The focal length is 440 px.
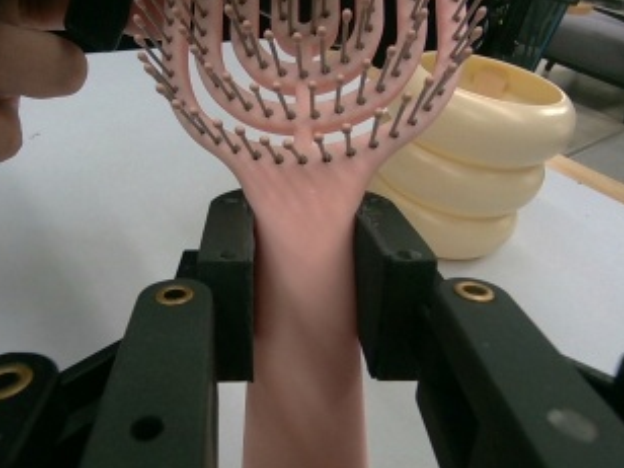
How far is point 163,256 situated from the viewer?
0.234 metres

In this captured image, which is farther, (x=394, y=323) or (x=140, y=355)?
(x=394, y=323)

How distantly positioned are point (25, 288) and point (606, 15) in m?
3.504

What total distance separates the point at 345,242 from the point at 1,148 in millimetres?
116

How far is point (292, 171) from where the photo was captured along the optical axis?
3.68 inches

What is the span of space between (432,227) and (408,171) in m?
0.036

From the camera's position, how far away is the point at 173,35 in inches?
3.54

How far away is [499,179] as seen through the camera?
0.244m

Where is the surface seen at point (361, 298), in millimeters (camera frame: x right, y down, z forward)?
(10, 13, 91)

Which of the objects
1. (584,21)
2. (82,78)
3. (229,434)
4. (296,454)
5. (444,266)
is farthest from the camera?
(584,21)

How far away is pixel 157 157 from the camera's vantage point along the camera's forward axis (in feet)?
1.012

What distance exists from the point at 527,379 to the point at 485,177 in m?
0.200

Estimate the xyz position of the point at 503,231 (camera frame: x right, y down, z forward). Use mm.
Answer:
(114, -1, 277)

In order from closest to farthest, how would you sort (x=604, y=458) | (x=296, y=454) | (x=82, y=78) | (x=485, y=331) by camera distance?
(x=604, y=458)
(x=485, y=331)
(x=296, y=454)
(x=82, y=78)

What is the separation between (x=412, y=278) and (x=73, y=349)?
163 millimetres

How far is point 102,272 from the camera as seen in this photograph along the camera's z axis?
0.710 ft

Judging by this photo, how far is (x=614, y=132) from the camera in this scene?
2.644m

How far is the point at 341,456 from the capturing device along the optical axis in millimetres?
93

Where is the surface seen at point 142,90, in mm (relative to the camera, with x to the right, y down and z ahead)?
(-155, -132, 391)

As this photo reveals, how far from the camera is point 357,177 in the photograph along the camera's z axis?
0.318ft

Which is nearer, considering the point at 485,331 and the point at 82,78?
the point at 485,331

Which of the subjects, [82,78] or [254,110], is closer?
[254,110]
